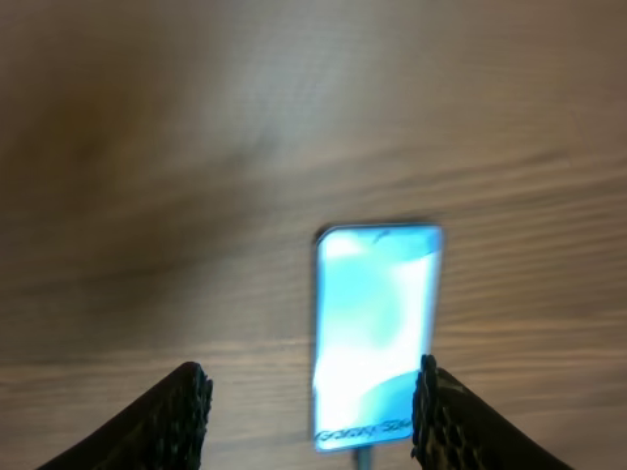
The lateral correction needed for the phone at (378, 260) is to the right.
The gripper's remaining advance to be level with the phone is 5.9 in.
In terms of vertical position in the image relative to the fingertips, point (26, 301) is further up.
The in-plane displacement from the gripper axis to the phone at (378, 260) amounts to 1.4 in right and 2.1 in down.
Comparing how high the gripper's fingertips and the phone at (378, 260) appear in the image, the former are lower.
